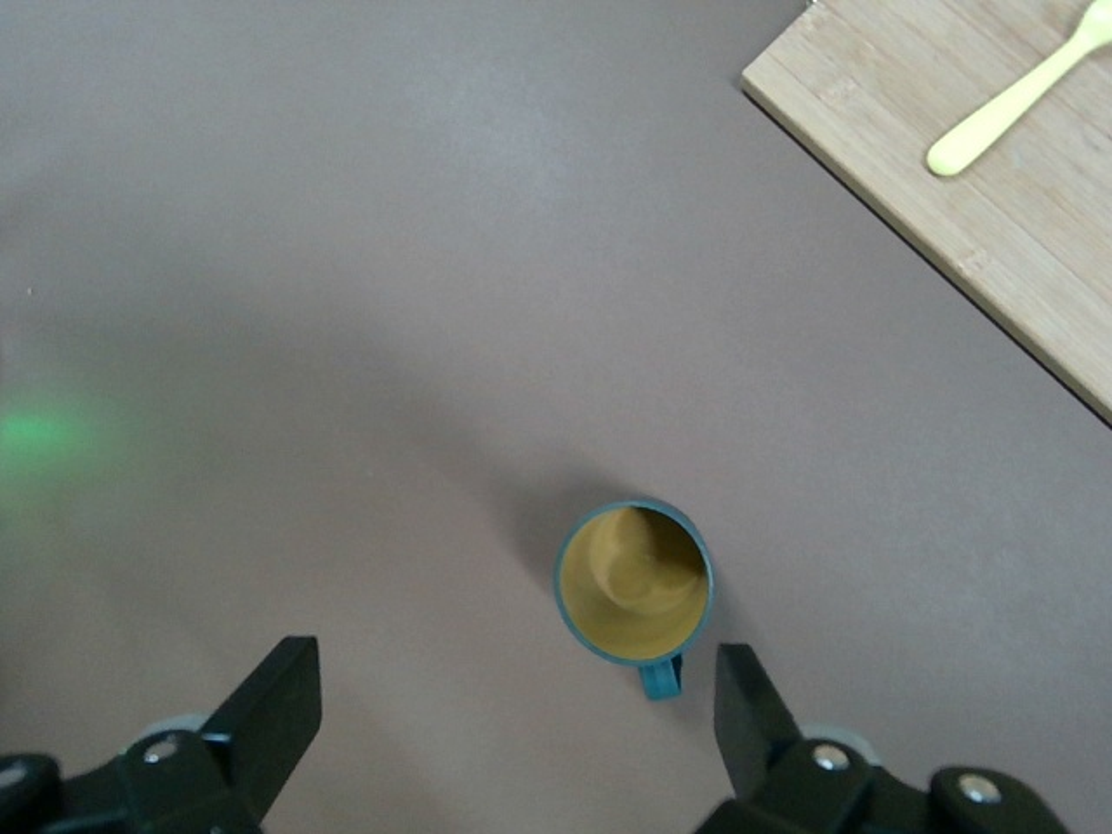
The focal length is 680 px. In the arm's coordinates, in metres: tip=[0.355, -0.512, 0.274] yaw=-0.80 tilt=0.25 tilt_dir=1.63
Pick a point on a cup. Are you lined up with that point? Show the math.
Cup: pixel (635, 574)
Where the gripper would land: (628, 550)
Offset right in the picture ~ 0.004 m
Offset up in the picture ~ -0.014 m
Picture right, in the arm's axes = (cos(yaw), sin(yaw)) = (cos(-0.80), sin(-0.80)) = (0.697, -0.717)
Picture up, in the arm's axes = (-sin(yaw), cos(yaw)) = (0.717, 0.697)
Move = offset right * picture right + offset up * picture up = 0.004 * (0.697, -0.717) + (-0.014) * (0.717, 0.697) = (-0.007, -0.013) m
New position = tip + move = (0.355, -0.512) + (-0.007, -0.013) = (0.348, -0.525) m
Distance to move = sqrt((-0.007)**2 + (-0.013)**2) = 0.015 m
Lined up (within 0.02 m)? 0.015 < 0.02, so yes
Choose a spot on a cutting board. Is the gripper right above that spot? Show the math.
Cutting board: pixel (866, 79)
Where the gripper would land: (628, 550)
Offset right in the picture ~ 0.157 m
Offset up in the picture ~ 0.289 m
Picture right, in the arm's axes = (cos(yaw), sin(yaw)) = (cos(-0.80), sin(-0.80)) = (0.697, -0.717)
Picture up, in the arm's axes = (-sin(yaw), cos(yaw)) = (0.717, 0.697)
Move = offset right * picture right + offset up * picture up = 0.157 * (0.697, -0.717) + 0.289 * (0.717, 0.697) = (0.317, 0.089) m
New position = tip + move = (0.355, -0.512) + (0.317, 0.089) = (0.672, -0.423) m
Distance to move = sqrt(0.317**2 + 0.089**2) = 0.329 m
Lined up (within 0.02 m)? 0.329 >= 0.02, so no
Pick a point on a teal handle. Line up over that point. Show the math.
Teal handle: pixel (657, 676)
Where the gripper would land: (628, 550)
Offset right in the picture ~ 0.021 m
Offset up in the picture ~ -0.056 m
Picture right, in the arm's axes = (cos(yaw), sin(yaw)) = (cos(-0.80), sin(-0.80)) = (0.697, -0.717)
Picture up, in the arm's axes = (-sin(yaw), cos(yaw)) = (0.717, 0.697)
Move = offset right * picture right + offset up * picture up = 0.021 * (0.697, -0.717) + (-0.056) * (0.717, 0.697) = (-0.026, -0.054) m
New position = tip + move = (0.355, -0.512) + (-0.026, -0.054) = (0.329, -0.566) m
Distance to move = sqrt((-0.026)**2 + (-0.054)**2) = 0.060 m
Lined up before the move (within 0.02 m)? 0.060 >= 0.02, so no
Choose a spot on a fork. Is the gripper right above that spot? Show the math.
Fork: pixel (966, 139)
Where the gripper would land: (628, 550)
Offset right in the picture ~ 0.208 m
Offset up in the picture ~ 0.241 m
Picture right, in the arm's axes = (cos(yaw), sin(yaw)) = (cos(-0.80), sin(-0.80)) = (0.697, -0.717)
Picture up, in the arm's axes = (-sin(yaw), cos(yaw)) = (0.717, 0.697)
Move = offset right * picture right + offset up * picture up = 0.208 * (0.697, -0.717) + 0.241 * (0.717, 0.697) = (0.318, 0.019) m
New position = tip + move = (0.355, -0.512) + (0.318, 0.019) = (0.673, -0.493) m
Distance to move = sqrt(0.318**2 + 0.019**2) = 0.319 m
Lined up (within 0.02 m)? 0.319 >= 0.02, so no
